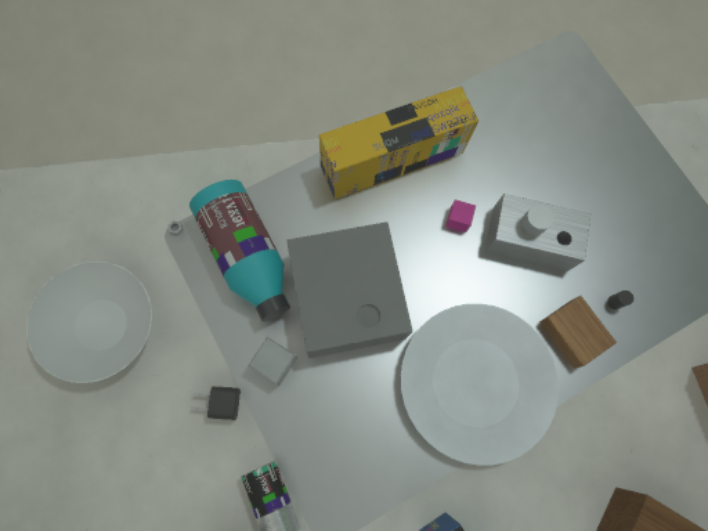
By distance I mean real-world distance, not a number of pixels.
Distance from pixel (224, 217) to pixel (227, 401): 17cm
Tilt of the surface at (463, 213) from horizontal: 0 degrees
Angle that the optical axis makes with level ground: 75 degrees
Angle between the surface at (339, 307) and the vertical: 90 degrees
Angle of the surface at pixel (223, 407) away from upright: 89 degrees
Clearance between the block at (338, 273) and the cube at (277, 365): 1cm
